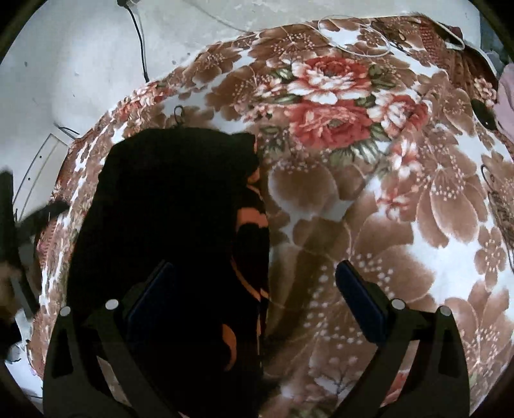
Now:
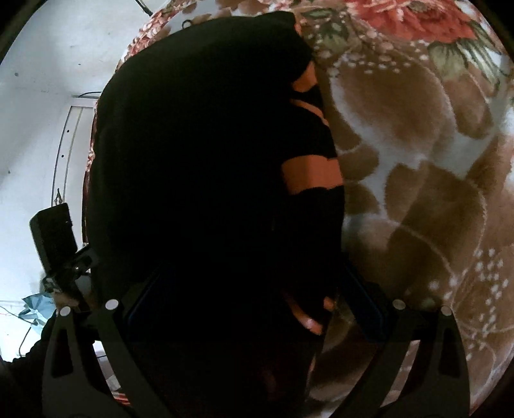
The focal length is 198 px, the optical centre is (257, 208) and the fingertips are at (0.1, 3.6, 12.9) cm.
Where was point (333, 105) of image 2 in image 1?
[268, 190]
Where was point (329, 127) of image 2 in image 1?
[263, 201]
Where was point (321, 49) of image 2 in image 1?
[266, 157]
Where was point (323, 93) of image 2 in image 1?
[263, 184]
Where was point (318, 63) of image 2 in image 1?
[263, 166]
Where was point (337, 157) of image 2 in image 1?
[267, 217]
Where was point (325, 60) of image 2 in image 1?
[267, 165]
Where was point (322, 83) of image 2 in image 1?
[263, 178]
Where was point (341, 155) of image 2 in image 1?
[269, 217]
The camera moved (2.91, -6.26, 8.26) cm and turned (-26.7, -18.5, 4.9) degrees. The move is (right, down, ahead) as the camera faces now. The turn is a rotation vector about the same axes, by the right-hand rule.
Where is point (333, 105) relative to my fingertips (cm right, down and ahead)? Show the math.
Same point in image 1: (268, 190)
Lens distortion: too large to triangulate
Depth by eye ≈ 11.1 cm
Right of the camera ≈ 5.1 cm
Down from the camera ≈ -6.8 cm
Offset = (right, down, depth) − fingertips = (5.1, -6.8, 11.1) − (0.1, 3.6, 12.9) = (5.0, -10.4, -1.8) cm
If I closed now, would that point be between the fingertips? no
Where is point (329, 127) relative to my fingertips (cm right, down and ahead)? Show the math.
Same point in image 1: (263, 201)
Lens distortion: too large to triangulate
Depth by eye ≈ 11.4 cm
Right of the camera ≈ 4.7 cm
Down from the camera ≈ -5.3 cm
Offset = (right, down, depth) − fingertips = (4.7, -5.3, 11.4) − (0.1, 3.6, 12.9) = (4.6, -8.9, -1.5) cm
If I closed now, would that point be between the fingertips? no
